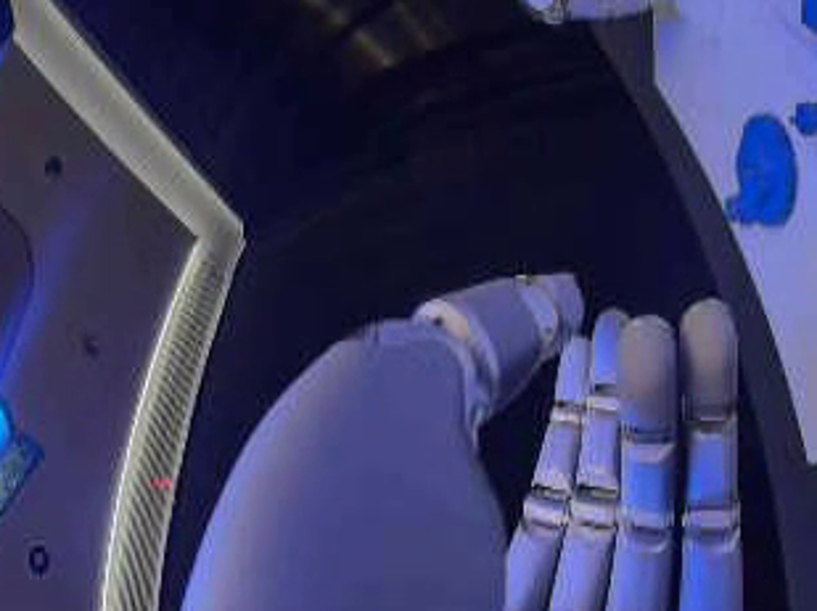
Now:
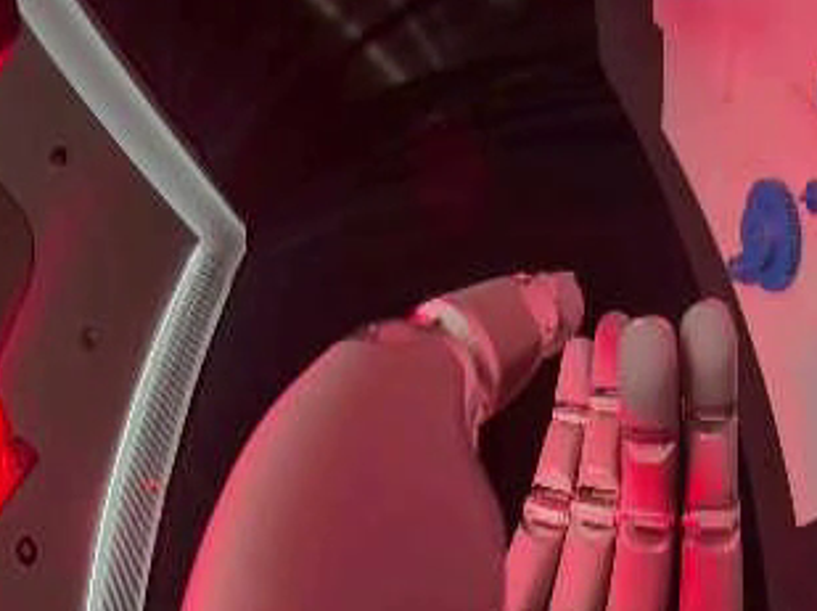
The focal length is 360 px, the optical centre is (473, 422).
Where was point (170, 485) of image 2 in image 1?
[179, 482]
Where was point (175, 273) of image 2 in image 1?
[175, 273]
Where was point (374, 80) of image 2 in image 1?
[363, 67]
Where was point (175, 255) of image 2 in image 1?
[174, 255]
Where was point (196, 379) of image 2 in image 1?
[201, 375]
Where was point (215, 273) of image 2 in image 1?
[215, 271]
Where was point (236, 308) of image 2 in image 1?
[236, 302]
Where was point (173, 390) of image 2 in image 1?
[178, 386]
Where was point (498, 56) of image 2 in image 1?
[475, 35]
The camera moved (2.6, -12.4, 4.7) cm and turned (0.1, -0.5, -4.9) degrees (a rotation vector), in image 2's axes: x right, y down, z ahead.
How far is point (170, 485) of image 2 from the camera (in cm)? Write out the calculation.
Match in image 1: (179, 482)
Lens distortion: too large to triangulate
Depth ≈ 129.5 cm
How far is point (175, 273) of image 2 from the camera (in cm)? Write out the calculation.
Match in image 1: (175, 273)
Lens distortion: too large to triangulate
Depth ≈ 120.3 cm
